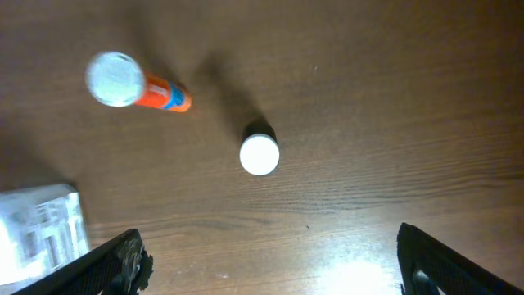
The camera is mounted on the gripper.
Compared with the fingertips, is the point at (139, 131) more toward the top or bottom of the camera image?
top
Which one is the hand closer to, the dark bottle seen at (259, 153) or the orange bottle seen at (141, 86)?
dark bottle
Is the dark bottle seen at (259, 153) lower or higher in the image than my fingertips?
higher
